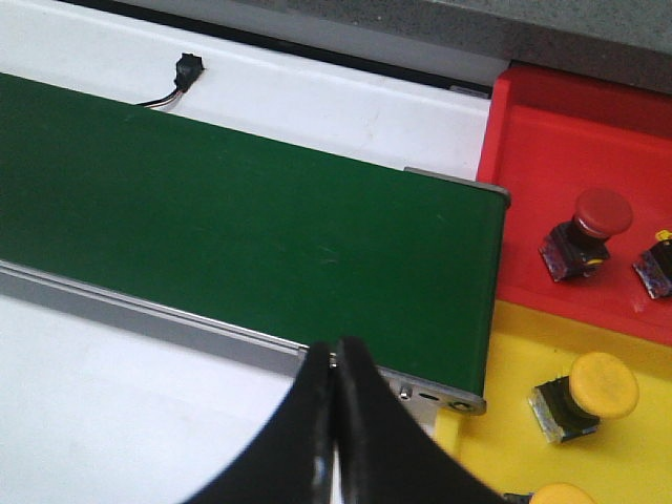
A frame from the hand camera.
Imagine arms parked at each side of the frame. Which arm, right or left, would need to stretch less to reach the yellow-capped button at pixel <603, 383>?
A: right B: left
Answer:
A
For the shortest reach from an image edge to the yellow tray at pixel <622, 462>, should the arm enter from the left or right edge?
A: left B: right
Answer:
B
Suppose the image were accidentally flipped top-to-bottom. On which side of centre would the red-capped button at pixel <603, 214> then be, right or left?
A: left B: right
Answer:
B
